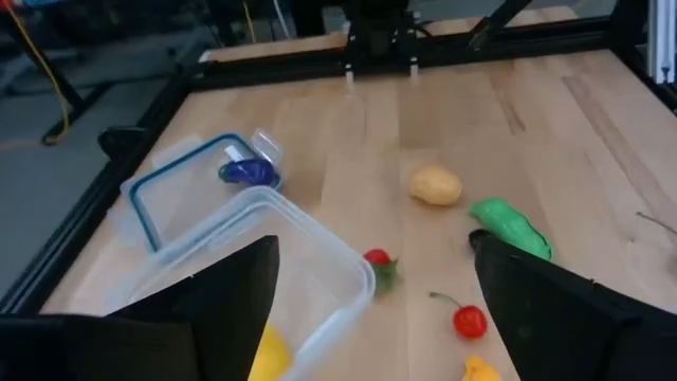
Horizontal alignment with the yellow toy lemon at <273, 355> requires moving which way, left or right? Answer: Left.
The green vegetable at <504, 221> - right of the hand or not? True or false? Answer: True.
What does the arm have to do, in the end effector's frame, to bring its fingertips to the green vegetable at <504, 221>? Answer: Go 138 millimetres right, 76 millimetres down and 191 millimetres forward.
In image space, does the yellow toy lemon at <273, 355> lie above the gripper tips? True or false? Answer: False.
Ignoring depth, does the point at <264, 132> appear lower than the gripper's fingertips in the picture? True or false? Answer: False.
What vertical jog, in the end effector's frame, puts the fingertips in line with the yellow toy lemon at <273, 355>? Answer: Offset is 136 millimetres down.
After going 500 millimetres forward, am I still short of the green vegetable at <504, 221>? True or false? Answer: False.
